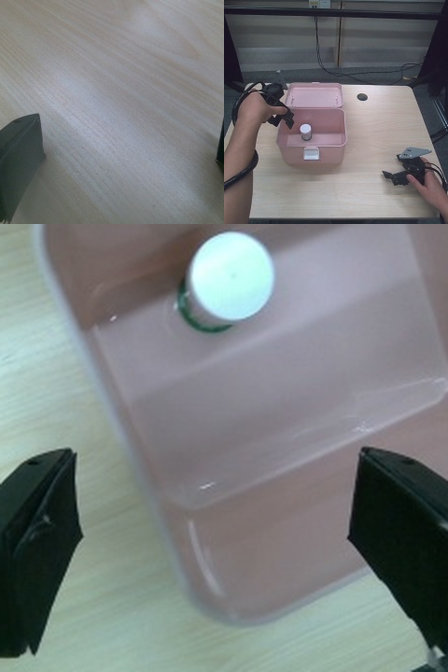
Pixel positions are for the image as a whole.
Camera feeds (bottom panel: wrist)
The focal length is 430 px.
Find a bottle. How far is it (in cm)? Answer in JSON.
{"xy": [231, 276], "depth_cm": 20.3}
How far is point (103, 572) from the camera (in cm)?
26.9
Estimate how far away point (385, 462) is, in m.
0.090
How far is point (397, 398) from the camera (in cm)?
27.9
